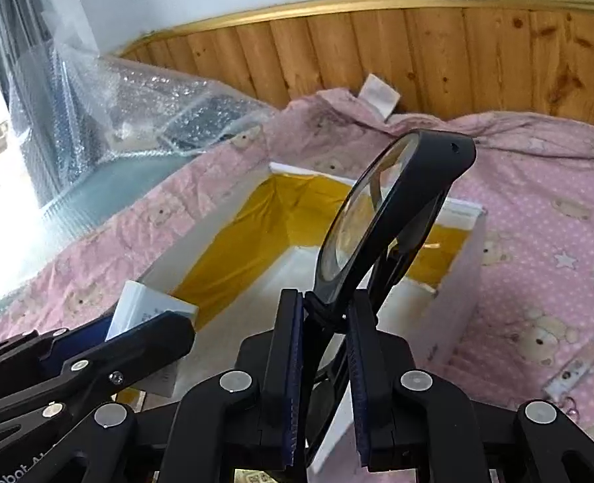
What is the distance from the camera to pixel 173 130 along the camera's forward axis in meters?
0.80

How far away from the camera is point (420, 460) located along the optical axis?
6.9 cm

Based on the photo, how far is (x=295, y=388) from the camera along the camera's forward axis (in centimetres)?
8.4

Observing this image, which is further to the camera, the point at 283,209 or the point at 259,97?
the point at 259,97

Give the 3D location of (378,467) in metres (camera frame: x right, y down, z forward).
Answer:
(0.015, 0.045, 0.071)

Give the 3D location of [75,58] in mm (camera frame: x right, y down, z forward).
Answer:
(-583, -451, 863)

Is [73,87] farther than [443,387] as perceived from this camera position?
Yes

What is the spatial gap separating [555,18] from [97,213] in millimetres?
840

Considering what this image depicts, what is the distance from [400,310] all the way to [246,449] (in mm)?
331

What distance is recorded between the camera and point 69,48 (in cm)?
86.2

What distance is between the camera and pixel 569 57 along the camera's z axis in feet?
1.27

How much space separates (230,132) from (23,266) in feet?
1.64

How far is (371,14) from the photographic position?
20.94 inches

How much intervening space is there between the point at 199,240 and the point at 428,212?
11.29 inches

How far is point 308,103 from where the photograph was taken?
0.66m

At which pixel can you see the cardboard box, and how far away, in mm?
(457,287), 275 mm

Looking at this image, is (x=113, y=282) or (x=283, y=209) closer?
(x=283, y=209)

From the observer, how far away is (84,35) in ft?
2.77
